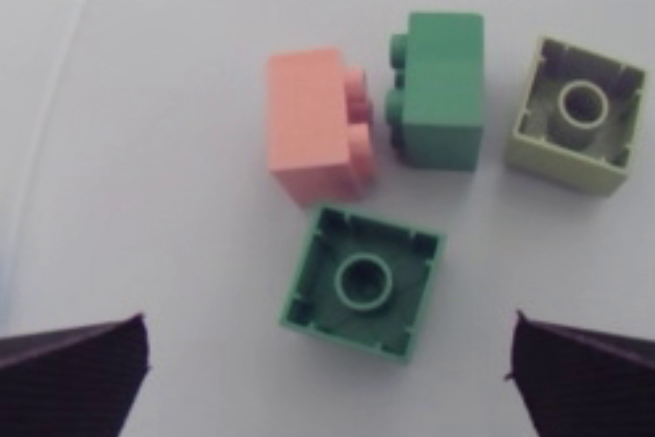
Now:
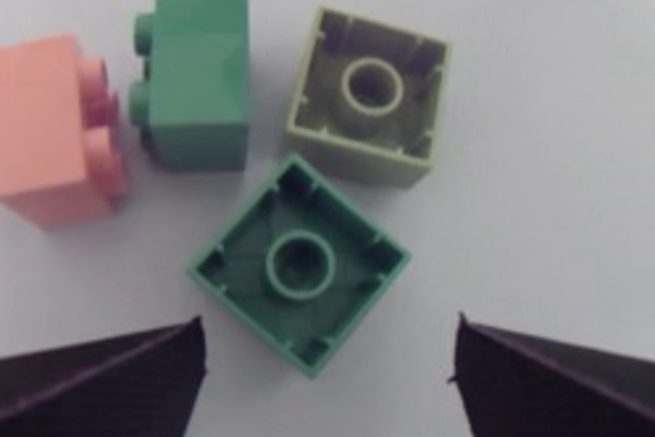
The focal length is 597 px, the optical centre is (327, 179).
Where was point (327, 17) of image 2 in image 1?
[547, 44]
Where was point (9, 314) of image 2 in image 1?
[262, 272]
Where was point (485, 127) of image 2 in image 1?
out of view
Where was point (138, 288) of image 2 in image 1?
hidden
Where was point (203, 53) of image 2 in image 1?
[446, 69]
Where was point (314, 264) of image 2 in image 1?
moved
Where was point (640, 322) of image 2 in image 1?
out of view
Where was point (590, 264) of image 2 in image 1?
out of view
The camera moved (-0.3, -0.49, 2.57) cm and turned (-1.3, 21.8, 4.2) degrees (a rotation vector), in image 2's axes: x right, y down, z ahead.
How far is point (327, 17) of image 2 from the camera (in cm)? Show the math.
In image 1: (547, 44)
Lens distortion: too large to triangulate
Estimated depth ~ 12.9 cm
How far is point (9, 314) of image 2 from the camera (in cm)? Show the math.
In image 1: (262, 272)
Lens distortion: too large to triangulate
Estimated depth ~ 12.0 cm
